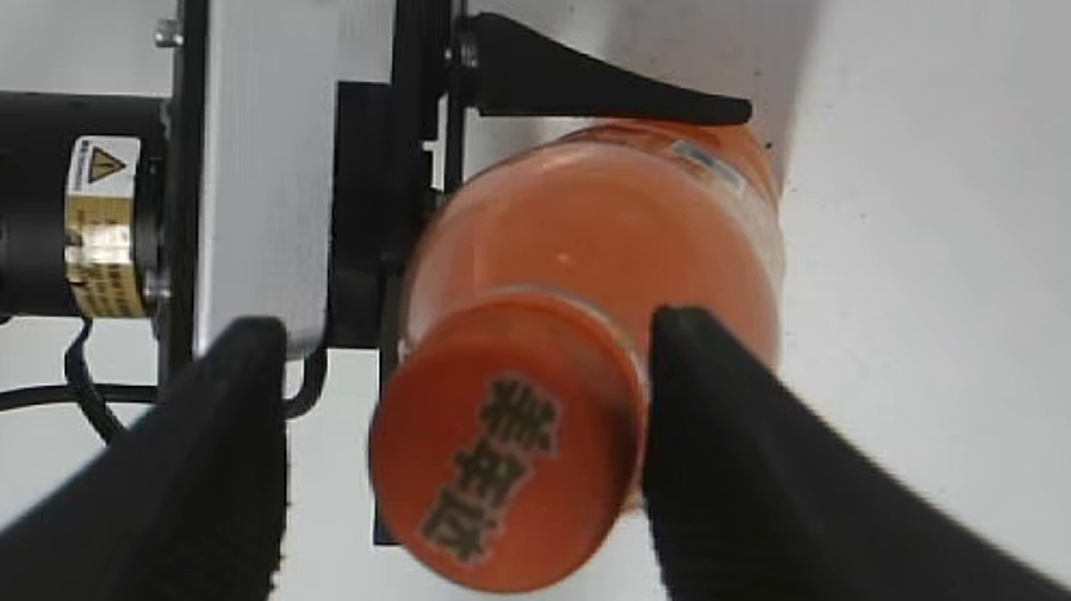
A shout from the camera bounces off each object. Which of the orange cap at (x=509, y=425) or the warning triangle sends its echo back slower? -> The warning triangle
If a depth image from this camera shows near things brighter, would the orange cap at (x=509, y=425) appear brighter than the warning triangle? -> Yes
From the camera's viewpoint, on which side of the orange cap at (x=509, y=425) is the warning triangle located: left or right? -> Left
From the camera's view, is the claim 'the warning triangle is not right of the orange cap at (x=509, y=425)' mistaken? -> No
